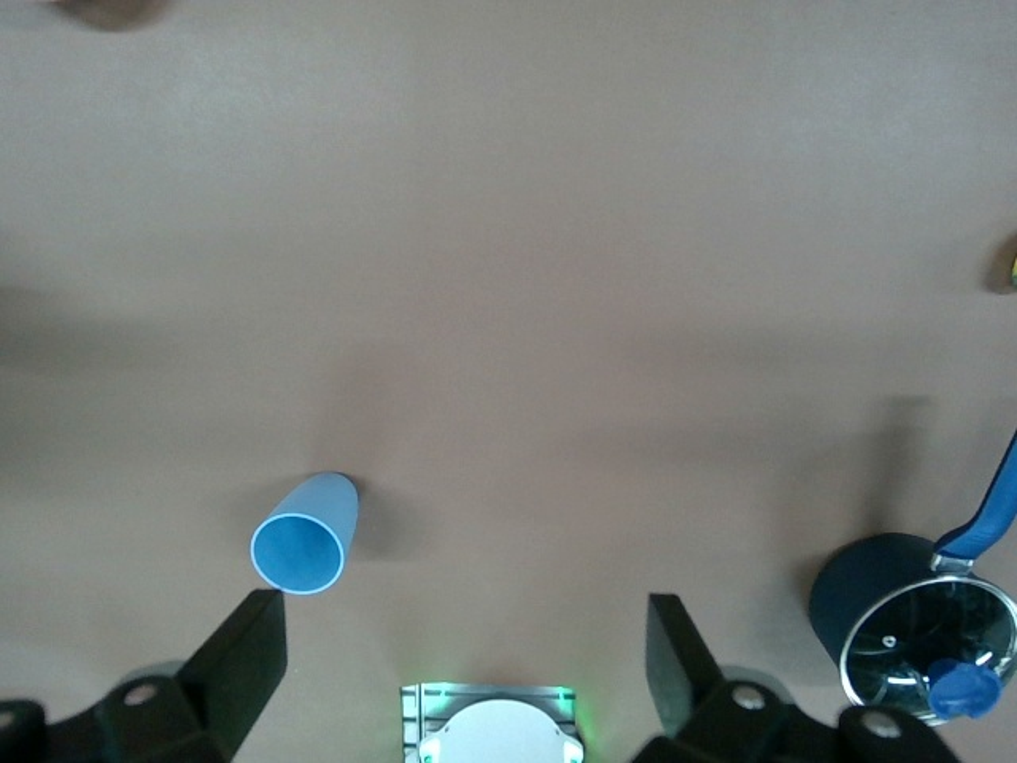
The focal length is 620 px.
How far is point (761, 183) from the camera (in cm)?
51.7
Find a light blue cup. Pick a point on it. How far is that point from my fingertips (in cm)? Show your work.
Where the fingertips would meet: pixel (472, 607), depth ≈ 16.4 cm
Light blue cup: pixel (302, 541), depth ≈ 56.7 cm
Forward = object depth - fingertip depth = 56.7 - 16.4 = 40.3 cm
Right of the fingertips ≈ -18.3 cm
Down from the fingertips ≈ 8.6 cm
Straight-line distance = √(forward² + right² + down²) = √(40.3² + (-18.3)² + 8.6²) = 45.1 cm
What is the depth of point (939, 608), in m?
0.557
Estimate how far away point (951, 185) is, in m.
0.517
